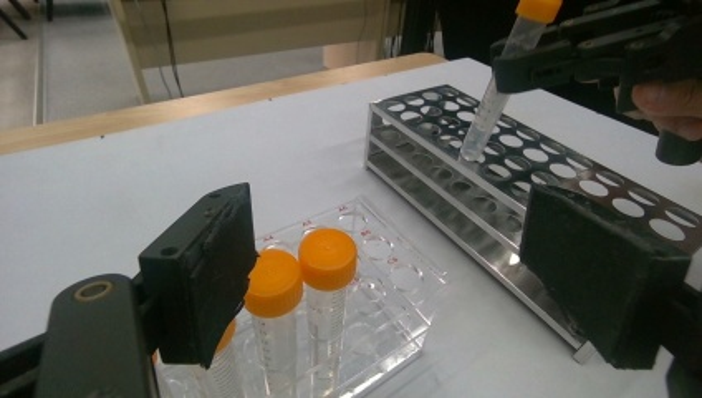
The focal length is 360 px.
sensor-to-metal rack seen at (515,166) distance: 26.1 cm
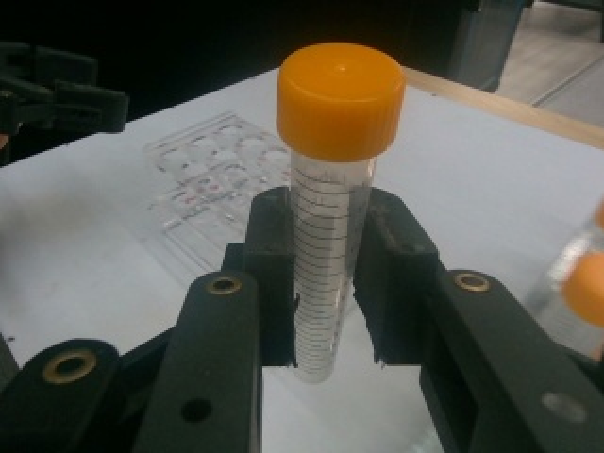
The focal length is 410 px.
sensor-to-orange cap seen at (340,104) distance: 5.9 cm
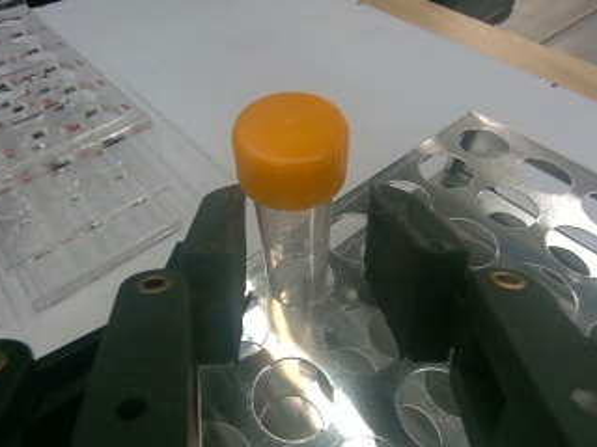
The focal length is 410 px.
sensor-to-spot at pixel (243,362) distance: 9.6 cm
